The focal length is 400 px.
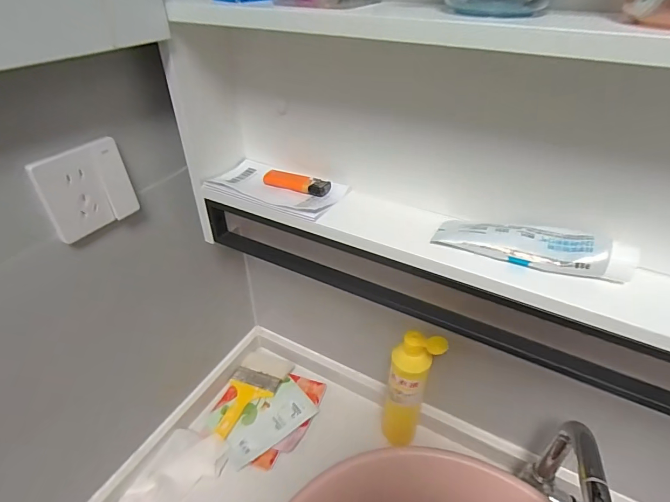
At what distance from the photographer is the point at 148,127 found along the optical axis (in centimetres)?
47.2

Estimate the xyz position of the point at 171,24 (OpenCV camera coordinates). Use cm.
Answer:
(-15.6, -21.6, 38.3)

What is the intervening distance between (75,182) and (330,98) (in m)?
0.302

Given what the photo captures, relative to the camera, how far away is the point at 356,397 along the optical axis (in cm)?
72.3

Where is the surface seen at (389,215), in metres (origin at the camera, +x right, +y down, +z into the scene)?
(0.065, -0.042, 0.475)

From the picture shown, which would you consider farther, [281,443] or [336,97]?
[281,443]

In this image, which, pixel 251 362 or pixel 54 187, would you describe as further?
pixel 251 362

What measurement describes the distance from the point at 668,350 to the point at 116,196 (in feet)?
1.737

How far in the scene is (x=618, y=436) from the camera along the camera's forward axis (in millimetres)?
720

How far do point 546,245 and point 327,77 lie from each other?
320mm

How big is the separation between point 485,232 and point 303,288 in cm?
48.8

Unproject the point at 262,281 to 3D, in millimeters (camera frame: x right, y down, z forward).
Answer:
(-145, 62, 802)

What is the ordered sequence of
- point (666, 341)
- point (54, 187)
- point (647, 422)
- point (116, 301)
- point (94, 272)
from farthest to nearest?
point (647, 422) → point (116, 301) → point (94, 272) → point (54, 187) → point (666, 341)

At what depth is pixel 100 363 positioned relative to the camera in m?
0.582

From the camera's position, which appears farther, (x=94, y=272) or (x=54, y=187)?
(x=94, y=272)

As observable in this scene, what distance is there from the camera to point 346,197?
47.2 centimetres

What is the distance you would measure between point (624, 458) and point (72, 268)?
0.917 meters

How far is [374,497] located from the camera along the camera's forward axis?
559mm

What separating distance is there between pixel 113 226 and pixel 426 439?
55.4 centimetres

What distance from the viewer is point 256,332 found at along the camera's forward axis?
2.573ft

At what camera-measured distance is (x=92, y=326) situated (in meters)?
0.541

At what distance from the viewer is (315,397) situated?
708 millimetres

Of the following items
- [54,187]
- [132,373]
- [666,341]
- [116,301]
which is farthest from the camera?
[132,373]
